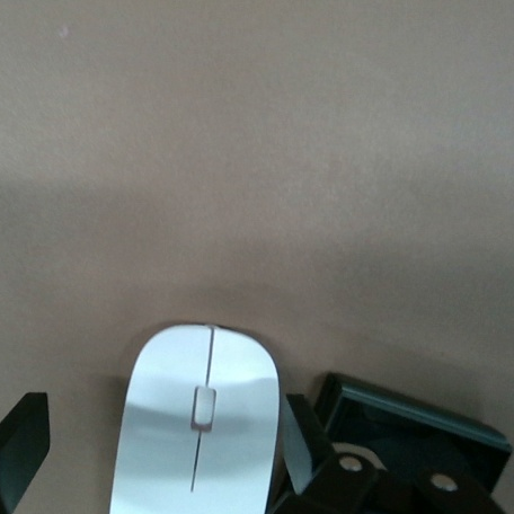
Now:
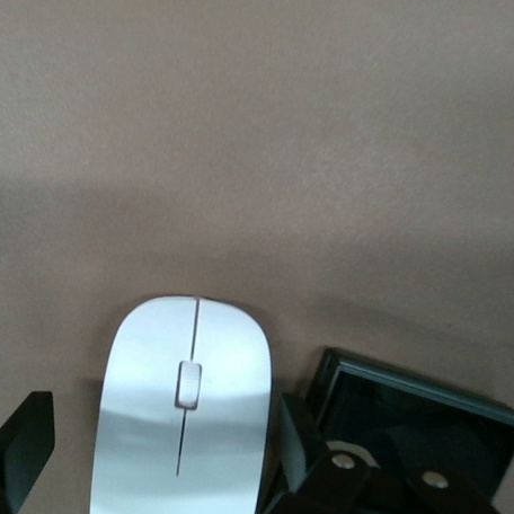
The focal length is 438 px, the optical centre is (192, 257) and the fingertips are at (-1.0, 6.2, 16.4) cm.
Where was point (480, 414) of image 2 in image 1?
[469, 437]
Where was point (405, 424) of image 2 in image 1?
[401, 447]
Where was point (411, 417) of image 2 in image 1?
[407, 441]
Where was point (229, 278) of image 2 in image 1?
[239, 303]
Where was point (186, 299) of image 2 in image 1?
[202, 327]
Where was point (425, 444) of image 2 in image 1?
[420, 465]
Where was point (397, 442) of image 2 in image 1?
[395, 463]
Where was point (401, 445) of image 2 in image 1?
[399, 465]
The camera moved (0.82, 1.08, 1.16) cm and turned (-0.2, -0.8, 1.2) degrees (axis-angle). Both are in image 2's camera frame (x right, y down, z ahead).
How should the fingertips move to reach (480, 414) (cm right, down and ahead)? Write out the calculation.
Match in image 1: (469, 437)
Lens distortion: small
Without the rotation = (469, 437) rotated by (0.2, 0.8, -1.2) degrees = (481, 431)
Disparity in y = 431 - 414 = 17 px
Pixels from centre = 431 - 257 = 174 px
Depth = (focal length * move down - pixels from centre * move ahead) / disparity = (438 * 1.08 - 174 * 1.16) / 17 = (473.04 - 201.84) / 17 = 271.2 / 17 = 16.0 cm
Right of the camera: about 10.7 cm
Down from the camera: about 5.8 cm
Offset = (right, down, depth) - fingertips = (10.7, 5.8, 16.0) - (-1.0, 6.2, 16.4) = (11.7, -0.4, -0.4) cm
Between the fingers? no
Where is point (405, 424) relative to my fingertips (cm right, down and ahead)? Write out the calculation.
Match in image 1: (401, 447)
Lens distortion: small
Without the rotation = (401, 447) rotated by (0.2, 0.8, -1.2) degrees = (412, 442)
Disparity in y = 442 - 424 = 18 px
Pixels from centre = 442 - 257 = 185 px
Depth = (focal length * move down - pixels from centre * move ahead) / disparity = (438 * 1.08 - 185 * 1.16) / 18 = (473.04 - 214.6) / 18 = 258.44 / 18 = 14.4 cm
Right of the camera = (x - centre x) * depth / focal length = (405 - 192) * 14.4 / 438 = 7.0 cm
Down from the camera = (y - centre y) * depth / focal length = (424 - 257) * 14.4 / 438 = 5.5 cm
Offset = (right, down, depth) - fingertips = (7.0, 5.5, 14.4) - (-1.0, 6.2, 16.4) = (8.0, -0.7, -2.0) cm
Between the fingers? no
